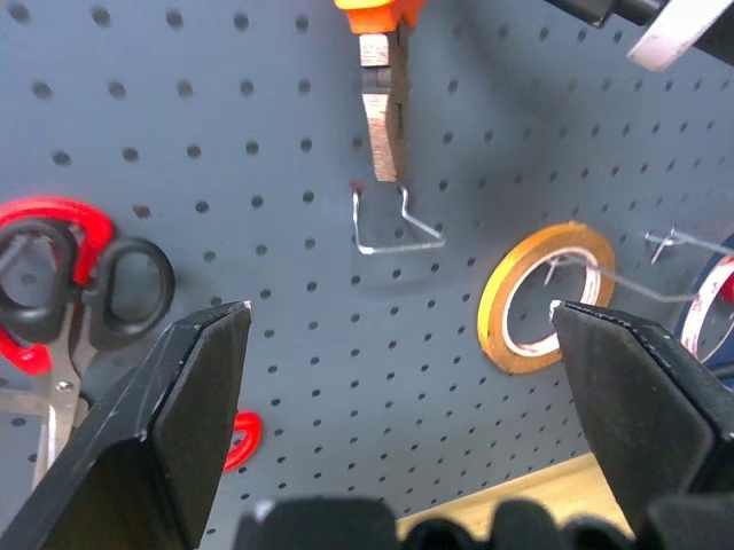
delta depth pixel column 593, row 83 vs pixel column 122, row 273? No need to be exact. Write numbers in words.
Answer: four centimetres
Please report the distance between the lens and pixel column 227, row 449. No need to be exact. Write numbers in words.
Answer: nine centimetres
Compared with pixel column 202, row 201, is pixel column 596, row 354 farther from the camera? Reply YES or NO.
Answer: NO
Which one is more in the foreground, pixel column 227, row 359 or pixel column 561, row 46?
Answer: pixel column 227, row 359
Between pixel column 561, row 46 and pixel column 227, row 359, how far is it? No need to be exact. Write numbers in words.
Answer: twenty-three centimetres
